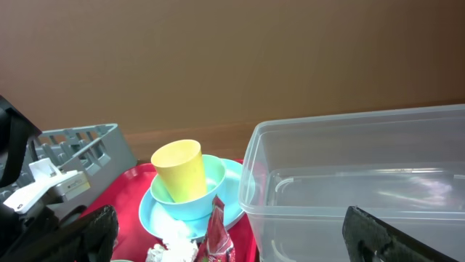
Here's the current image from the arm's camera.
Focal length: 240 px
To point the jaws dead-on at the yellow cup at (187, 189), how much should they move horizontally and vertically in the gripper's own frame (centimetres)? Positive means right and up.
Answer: -6.3, -14.8
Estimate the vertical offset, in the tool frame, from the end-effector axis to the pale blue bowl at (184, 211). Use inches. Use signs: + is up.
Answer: -6.3
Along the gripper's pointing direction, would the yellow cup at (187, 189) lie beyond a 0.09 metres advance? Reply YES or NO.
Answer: YES.
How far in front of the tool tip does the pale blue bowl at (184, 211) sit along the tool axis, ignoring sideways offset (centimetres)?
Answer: 17.1
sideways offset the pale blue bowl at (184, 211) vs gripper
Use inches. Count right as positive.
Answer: -2.5
